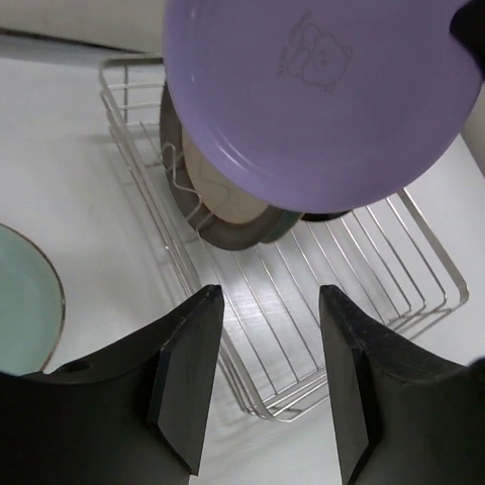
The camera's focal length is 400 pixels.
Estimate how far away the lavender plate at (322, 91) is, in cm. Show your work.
True span ≈ 17.9 cm
Opposite edges: (175, 106), (472, 106)
Span in pixels = 472 − 175 = 297 px
Depth = focal length × true span ÷ span in pixels = 400 × 17.9 ÷ 297 = 24.1 cm
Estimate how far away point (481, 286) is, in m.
0.663
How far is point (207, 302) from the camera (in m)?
0.123
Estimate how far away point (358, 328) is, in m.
0.097
